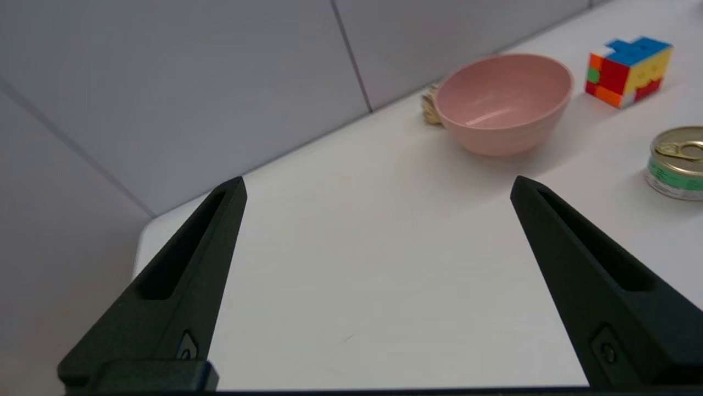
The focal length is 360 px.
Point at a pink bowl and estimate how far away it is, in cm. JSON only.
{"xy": [503, 98], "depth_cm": 46.5}
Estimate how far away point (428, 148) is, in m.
0.488
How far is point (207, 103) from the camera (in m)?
0.490
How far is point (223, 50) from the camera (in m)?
0.452
